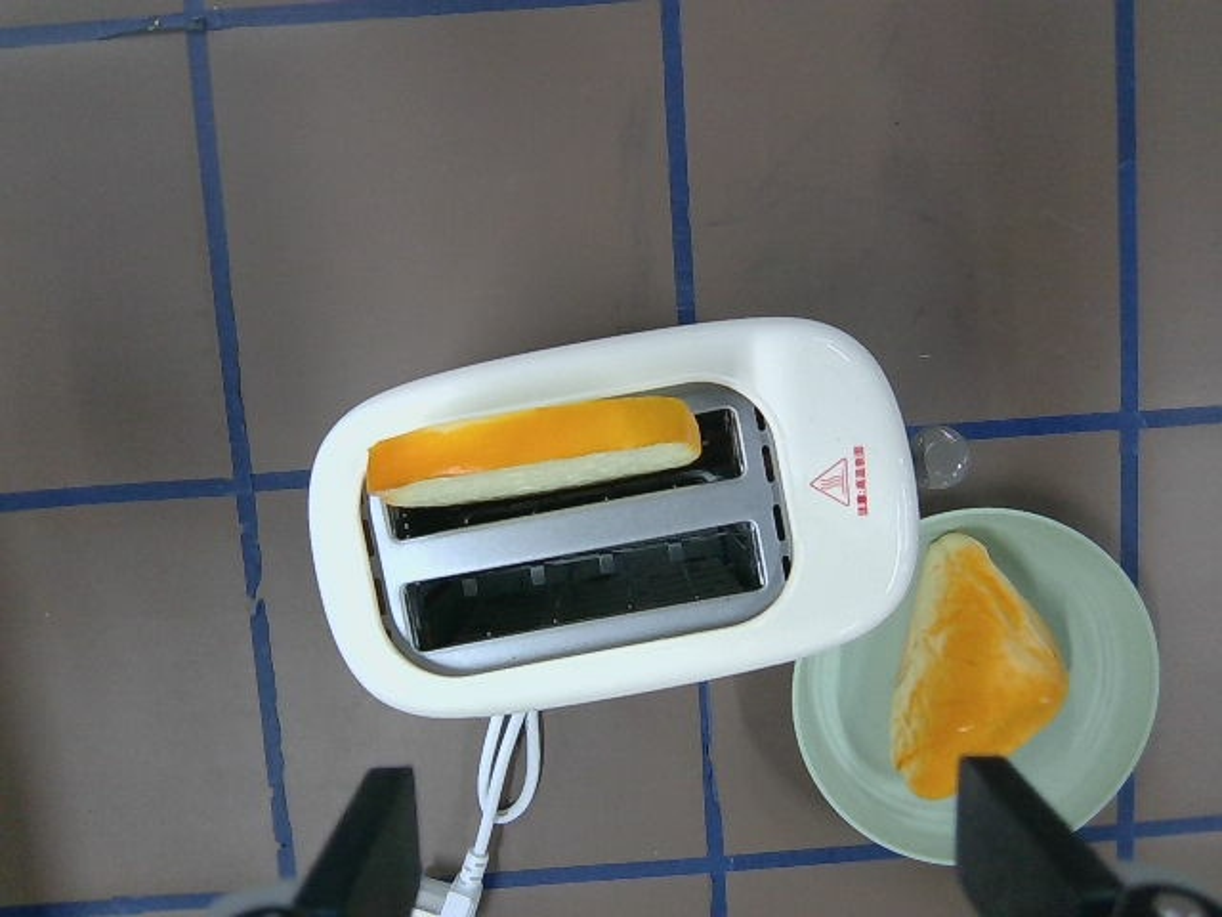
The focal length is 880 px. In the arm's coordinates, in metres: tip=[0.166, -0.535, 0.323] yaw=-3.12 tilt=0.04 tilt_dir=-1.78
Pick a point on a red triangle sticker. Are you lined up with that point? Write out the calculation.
Red triangle sticker: pixel (833, 482)
Where the gripper would land: (643, 578)
Gap right in the picture ≈ 0.068 m
Gap up in the picture ≈ 0.040 m
Picture right, in the arm's axes = (cos(yaw), sin(yaw)) = (cos(-3.12), sin(-3.12)) = (-1.000, -0.022)
Picture up, in the arm's axes = (-sin(yaw), cos(yaw)) = (0.022, -1.000)
Move = gap right × picture right + gap up × picture up = 0.068 × (-1.000, -0.022) + 0.040 × (0.022, -1.000) = (-0.067, -0.041) m
Target = tip + move = (0.166, -0.535) + (-0.067, -0.041) = (0.099, -0.576) m
Distance to move = √((-0.067)² + (-0.041)²) = 0.079 m
Lined up (within 0.02 m)? 0.079 ≥ 0.02, so no
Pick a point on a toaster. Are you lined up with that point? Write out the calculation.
Toaster: pixel (749, 558)
Where the gripper would land: (643, 578)
Gap right in the picture ≈ 0.039 m
Gap up in the picture ≈ 0.010 m
Picture right, in the arm's axes = (cos(yaw), sin(yaw)) = (cos(-3.12), sin(-3.12)) = (-1.000, -0.022)
Picture up, in the arm's axes = (-sin(yaw), cos(yaw)) = (0.022, -1.000)
Move = gap right × picture right + gap up × picture up = 0.039 × (-1.000, -0.022) + 0.010 × (0.022, -1.000) = (-0.039, -0.011) m
Target = tip + move = (0.166, -0.535) + (-0.039, -0.011) = (0.127, -0.546) m
Distance to move = √((-0.039)² + (-0.011)²) = 0.041 m
Lined up (within 0.02 m)? 0.041 ≥ 0.02, so no
